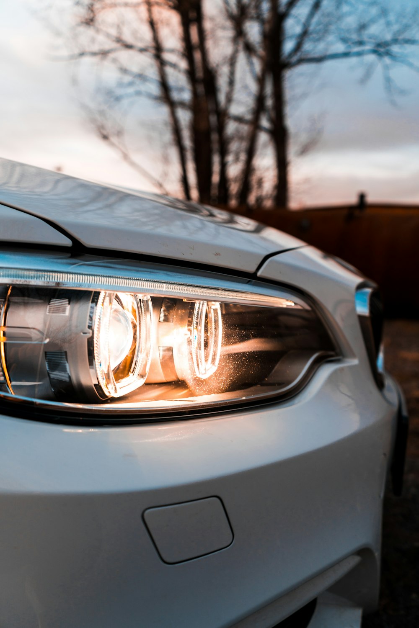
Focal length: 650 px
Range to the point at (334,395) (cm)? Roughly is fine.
~64 centimetres
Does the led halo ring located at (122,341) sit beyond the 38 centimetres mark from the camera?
yes
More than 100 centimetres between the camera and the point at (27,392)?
no
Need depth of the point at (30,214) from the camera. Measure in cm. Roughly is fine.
~59 centimetres
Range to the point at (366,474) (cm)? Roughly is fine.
~64 centimetres
